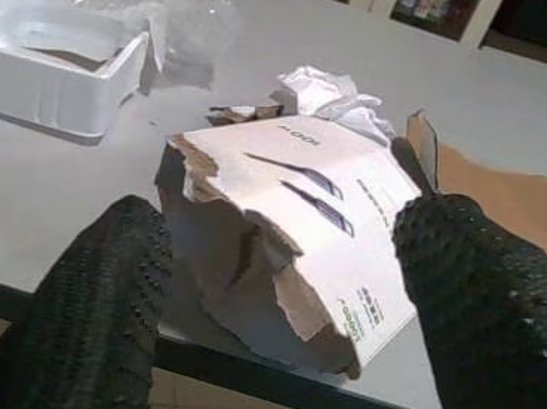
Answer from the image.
Find the real distance, not the image one, between point (341, 264) and the torn white box at pixel (291, 221).
A. 2.4cm
B. 1.3cm
Answer:
A
What's the camera's distance to point (57, 110)?
A. 27.9cm
B. 13.8cm
Answer:
A
Checking: how far is point (267, 92) from my camera right now?
A. 21.1cm
B. 41.9cm
C. 29.7cm
Answer:
B
